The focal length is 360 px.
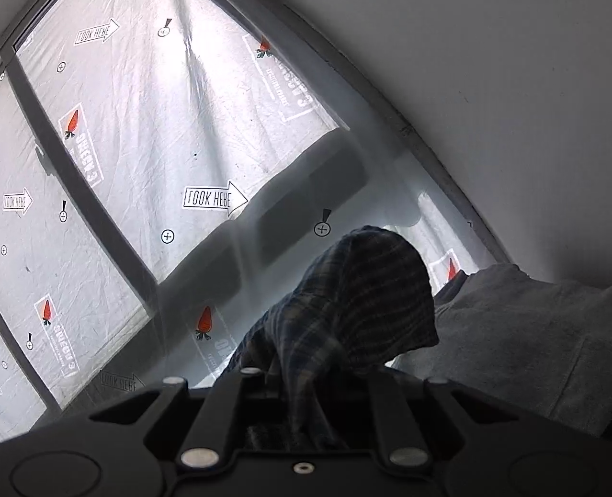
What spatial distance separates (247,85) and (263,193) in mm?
215

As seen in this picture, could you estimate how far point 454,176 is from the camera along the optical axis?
59.1cm

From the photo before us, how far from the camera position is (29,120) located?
688 millimetres

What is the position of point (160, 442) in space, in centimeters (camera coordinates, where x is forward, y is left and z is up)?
(6.4, 3.1, -4.1)

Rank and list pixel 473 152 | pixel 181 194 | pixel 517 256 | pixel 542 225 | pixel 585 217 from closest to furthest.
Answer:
pixel 585 217 < pixel 542 225 < pixel 473 152 < pixel 517 256 < pixel 181 194

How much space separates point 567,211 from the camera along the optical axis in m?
0.321

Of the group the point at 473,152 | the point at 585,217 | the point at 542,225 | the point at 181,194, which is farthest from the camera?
the point at 181,194

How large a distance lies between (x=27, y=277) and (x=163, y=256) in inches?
18.37

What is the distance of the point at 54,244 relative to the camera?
2.345 ft

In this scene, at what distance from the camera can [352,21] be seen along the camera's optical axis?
1.472ft

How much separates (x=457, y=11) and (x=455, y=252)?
0.442 m

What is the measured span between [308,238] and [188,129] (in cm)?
31.9

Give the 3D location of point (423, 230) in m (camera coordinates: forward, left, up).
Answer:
(0.610, -0.208, 0.034)

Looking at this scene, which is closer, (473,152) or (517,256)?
(473,152)

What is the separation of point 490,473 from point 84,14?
3.572 ft

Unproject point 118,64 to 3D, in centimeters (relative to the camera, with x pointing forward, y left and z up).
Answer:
(65.5, 42.6, 42.5)

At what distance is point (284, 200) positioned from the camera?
63.3cm

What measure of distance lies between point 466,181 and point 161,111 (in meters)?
0.599

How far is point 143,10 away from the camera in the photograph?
639mm

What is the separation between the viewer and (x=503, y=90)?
0.934 feet

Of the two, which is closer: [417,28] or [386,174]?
[417,28]

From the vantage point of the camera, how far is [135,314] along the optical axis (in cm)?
69.3

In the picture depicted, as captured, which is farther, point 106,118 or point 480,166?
point 106,118
